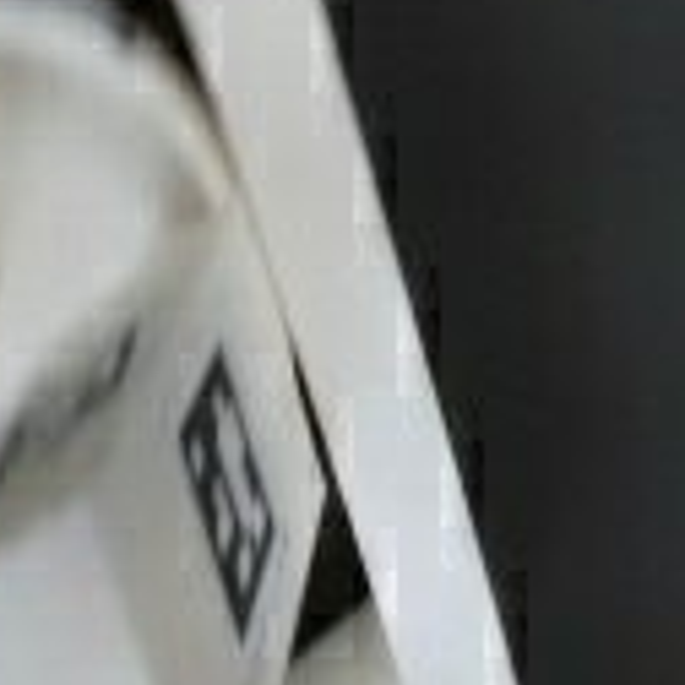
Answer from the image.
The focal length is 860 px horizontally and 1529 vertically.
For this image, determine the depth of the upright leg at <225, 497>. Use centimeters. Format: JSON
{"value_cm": 12}
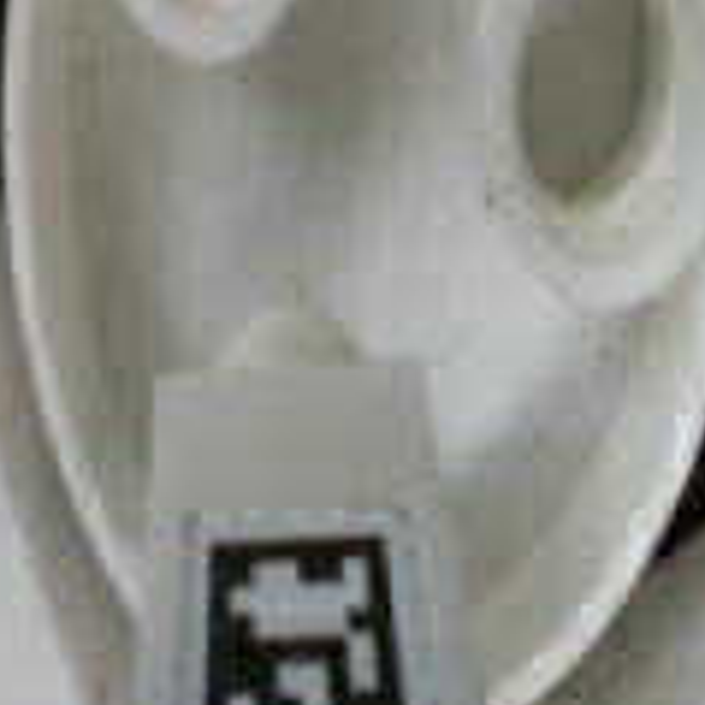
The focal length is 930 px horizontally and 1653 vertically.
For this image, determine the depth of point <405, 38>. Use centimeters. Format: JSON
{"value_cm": 15}
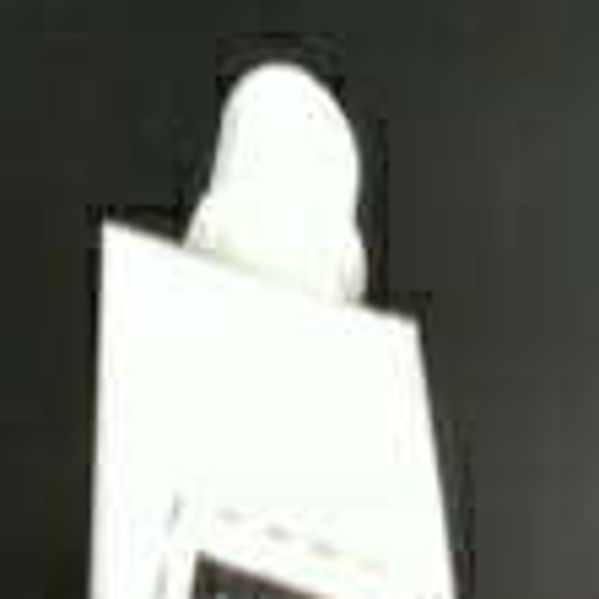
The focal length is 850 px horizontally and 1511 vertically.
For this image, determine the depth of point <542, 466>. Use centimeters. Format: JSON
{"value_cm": 13}
